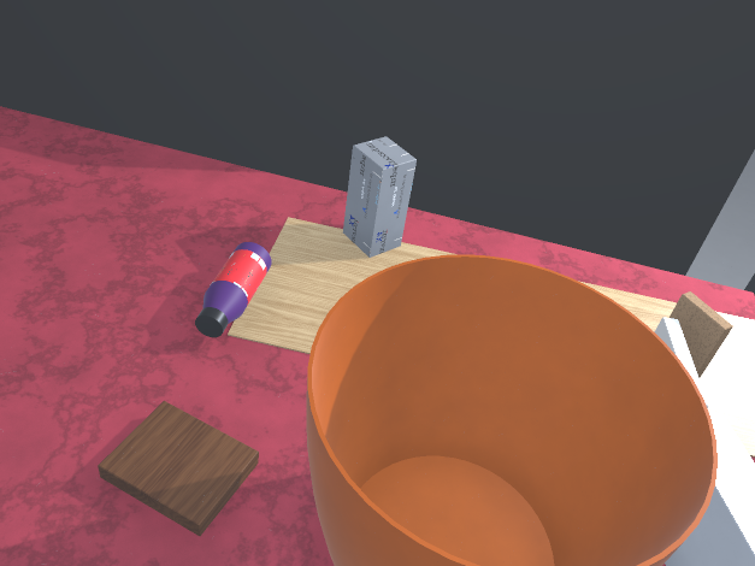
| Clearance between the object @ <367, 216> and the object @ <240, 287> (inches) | 4.8 |
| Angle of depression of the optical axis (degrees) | 41 |
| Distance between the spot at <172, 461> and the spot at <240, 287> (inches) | 8.0 |
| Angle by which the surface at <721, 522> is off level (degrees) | 90 |
